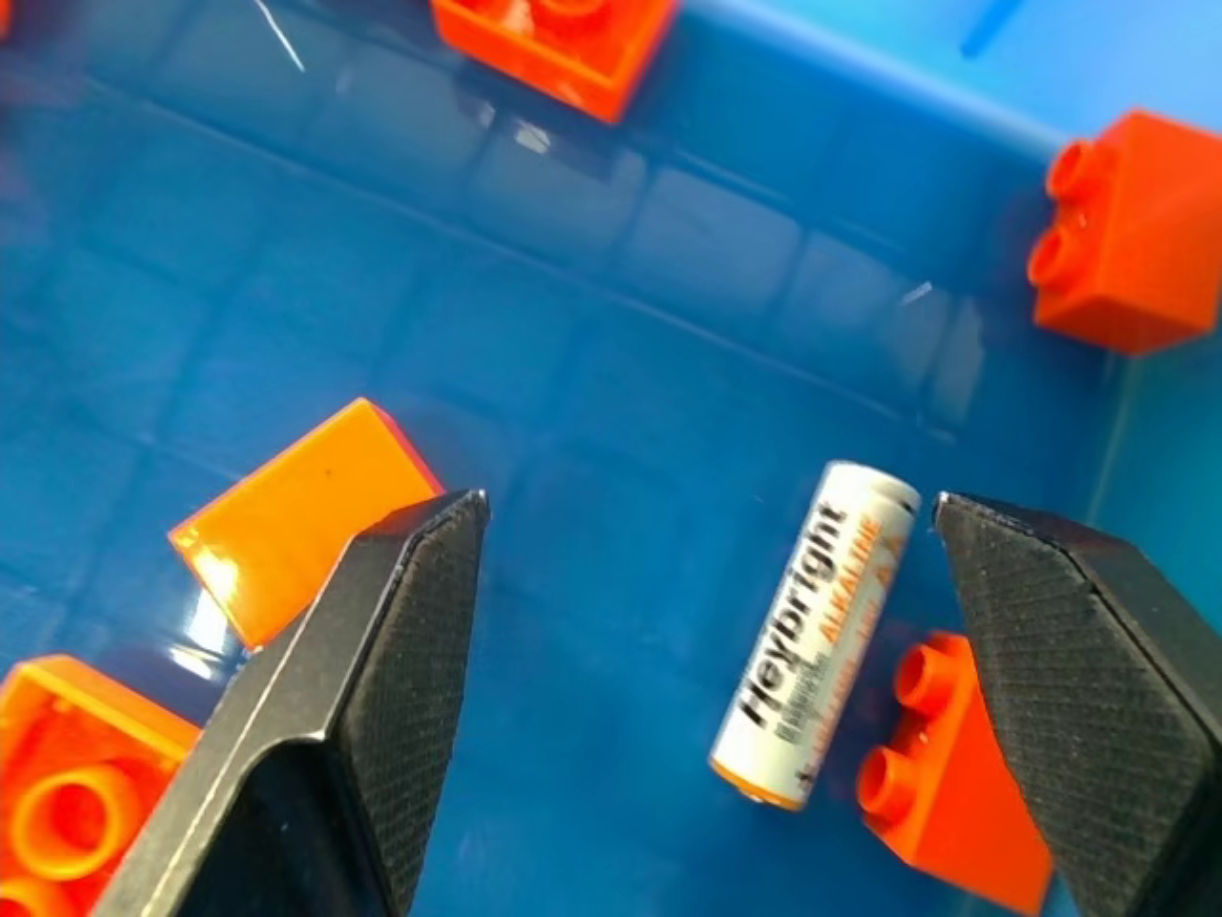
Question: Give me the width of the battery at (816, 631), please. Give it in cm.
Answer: 1.5

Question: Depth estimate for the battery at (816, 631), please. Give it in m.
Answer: 0.116

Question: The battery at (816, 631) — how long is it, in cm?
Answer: 5.5

